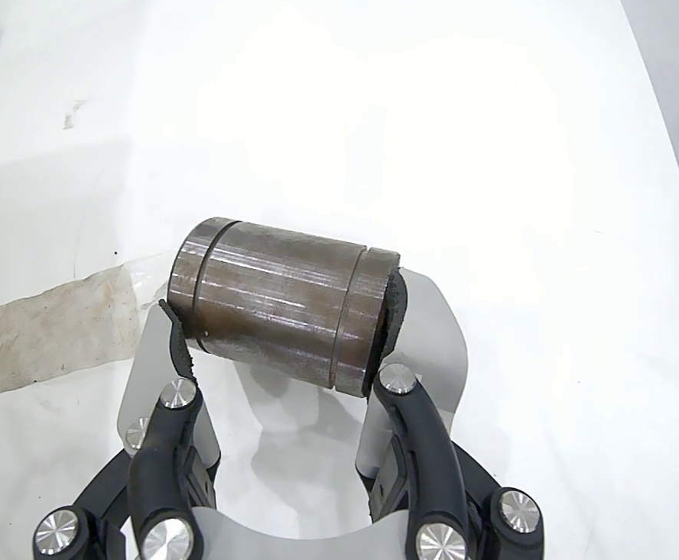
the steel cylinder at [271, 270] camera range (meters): 0.101
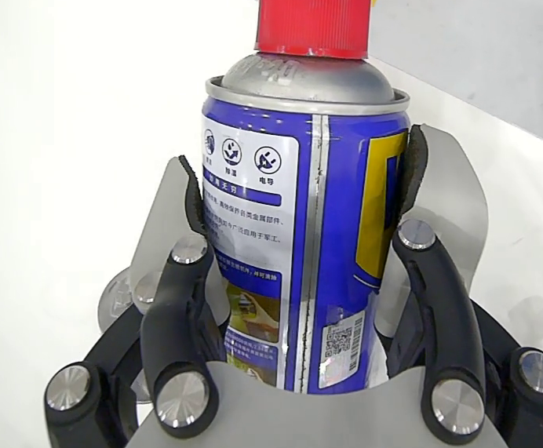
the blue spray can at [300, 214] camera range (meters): 0.096
